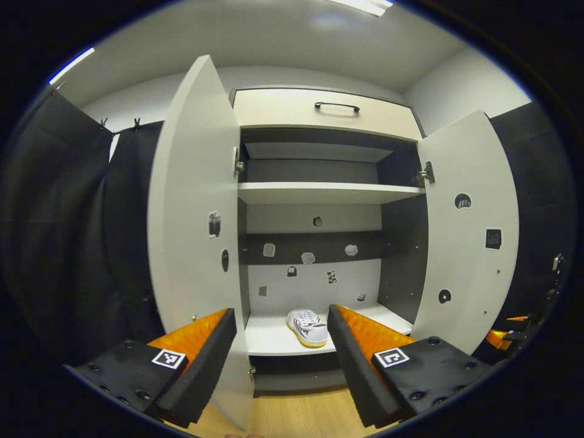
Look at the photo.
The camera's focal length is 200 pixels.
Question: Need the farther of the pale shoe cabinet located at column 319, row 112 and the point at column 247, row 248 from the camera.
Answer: The point at column 247, row 248 lies farther out.

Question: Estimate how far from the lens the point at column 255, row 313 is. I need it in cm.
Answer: Its depth is about 62.5 cm.

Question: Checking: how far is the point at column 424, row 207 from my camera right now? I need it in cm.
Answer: Roughly 45.9 cm from the viewpoint.

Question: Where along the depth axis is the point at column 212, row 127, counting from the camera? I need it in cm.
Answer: About 23.2 cm.

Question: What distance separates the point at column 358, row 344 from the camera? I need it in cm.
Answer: The depth is 8.4 cm.

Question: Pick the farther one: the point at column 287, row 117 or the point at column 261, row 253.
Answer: The more distant is the point at column 261, row 253.

